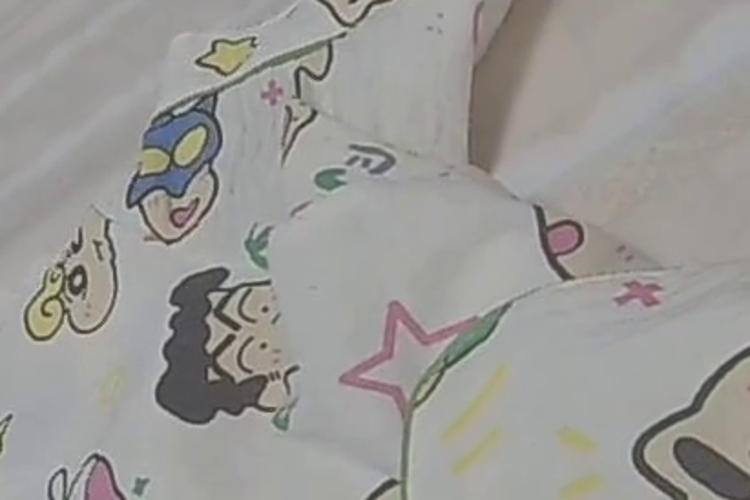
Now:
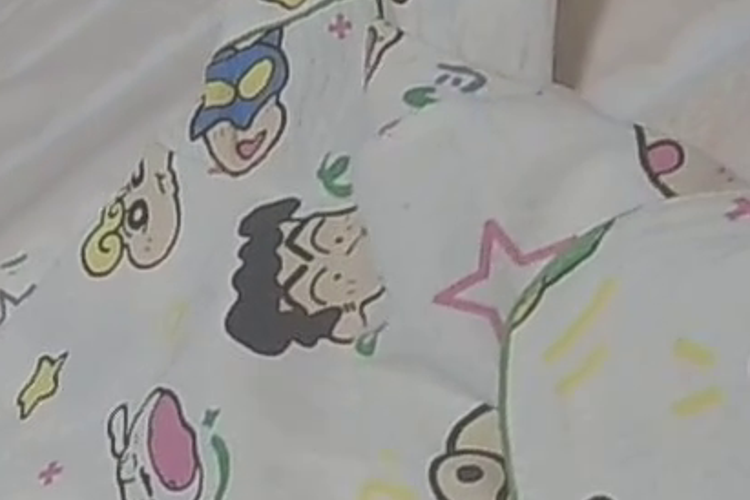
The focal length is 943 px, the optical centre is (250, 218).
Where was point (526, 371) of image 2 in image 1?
[426, 450]
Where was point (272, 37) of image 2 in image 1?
[207, 104]
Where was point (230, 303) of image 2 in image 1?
[161, 372]
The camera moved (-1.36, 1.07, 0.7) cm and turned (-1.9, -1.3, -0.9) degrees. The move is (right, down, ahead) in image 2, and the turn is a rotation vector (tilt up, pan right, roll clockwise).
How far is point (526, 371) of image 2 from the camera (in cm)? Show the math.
In image 1: (426, 450)
Lens distortion: small
With the camera's turn undone = (426, 450) rotated by (1.9, 1.3, 0.9) degrees = (443, 421)
Disparity in x = 443 - 526 = -83 px
Pixels from centre = 443 - 250 = 193 px
Depth = (focal length · move right - pixels from centre · move ahead) / disparity = (943 · (-1.36) - 193 · 0.7) / (-83) = (-1282.48 - 135.1) / (-83) = -1417.58 / (-83) = 17.1 cm
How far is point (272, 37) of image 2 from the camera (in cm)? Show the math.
In image 1: (207, 104)
Lens distortion: small
With the camera's turn undone = (207, 104) rotated by (1.9, 1.3, 0.9) degrees = (230, 72)
Disparity in x = 230 - 272 = -42 px
Pixels from centre = 230 - 250 = -20 px
Depth = (focal length · move right - pixels from centre · move ahead) / disparity = (943 · (-1.36) - (-20) · 0.7) / (-42) = (-1282.48 - (-14)) / (-42) = -1268.48 / (-42) = 30.2 cm
